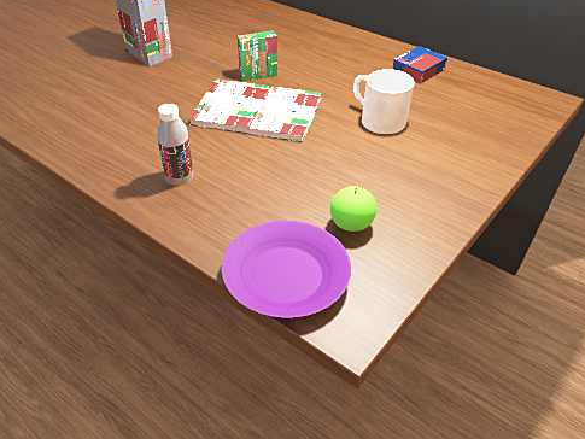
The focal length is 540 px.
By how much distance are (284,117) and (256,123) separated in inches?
2.20

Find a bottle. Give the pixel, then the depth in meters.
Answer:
(174,146), 0.868 meters

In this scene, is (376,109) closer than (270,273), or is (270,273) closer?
(270,273)

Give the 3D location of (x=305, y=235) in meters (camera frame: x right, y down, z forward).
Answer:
(0.019, 0.025, 0.821)

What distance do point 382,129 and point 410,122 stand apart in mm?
70

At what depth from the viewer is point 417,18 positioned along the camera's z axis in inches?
56.30

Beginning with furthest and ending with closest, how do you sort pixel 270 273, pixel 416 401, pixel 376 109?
pixel 416 401 → pixel 376 109 → pixel 270 273

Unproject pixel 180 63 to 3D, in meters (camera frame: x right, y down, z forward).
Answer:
(-0.255, -0.353, 1.230)

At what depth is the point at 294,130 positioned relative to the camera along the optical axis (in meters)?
1.019

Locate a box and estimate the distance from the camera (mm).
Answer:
(142, 16), 1142 mm

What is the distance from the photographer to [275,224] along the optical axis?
82.8cm

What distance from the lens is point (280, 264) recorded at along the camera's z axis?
792mm

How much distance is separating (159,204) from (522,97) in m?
0.752

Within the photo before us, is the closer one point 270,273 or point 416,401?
point 270,273

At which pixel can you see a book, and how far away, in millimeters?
(257, 110), 1068 millimeters

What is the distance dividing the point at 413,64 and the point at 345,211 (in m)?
0.504

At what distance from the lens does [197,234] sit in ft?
2.753

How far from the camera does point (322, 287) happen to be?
760 mm

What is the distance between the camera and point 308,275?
0.778m

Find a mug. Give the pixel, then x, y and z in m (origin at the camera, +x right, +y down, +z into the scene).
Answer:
[385,105], at (0.164, -0.203, 0.997)

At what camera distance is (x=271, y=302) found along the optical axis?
2.427ft
